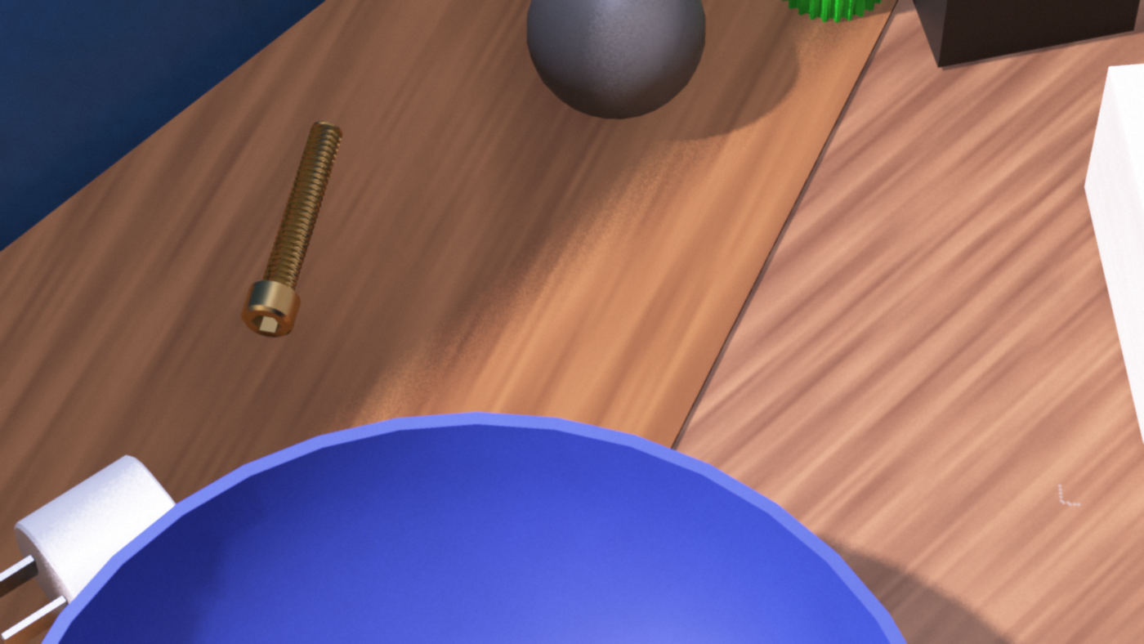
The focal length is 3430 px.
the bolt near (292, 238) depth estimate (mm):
797
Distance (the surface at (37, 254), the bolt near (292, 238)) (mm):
62
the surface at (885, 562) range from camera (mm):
762
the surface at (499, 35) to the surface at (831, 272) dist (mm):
105
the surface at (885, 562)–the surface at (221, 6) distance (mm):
207
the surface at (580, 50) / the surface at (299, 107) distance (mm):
76
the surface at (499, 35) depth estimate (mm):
843
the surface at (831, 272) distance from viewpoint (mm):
805
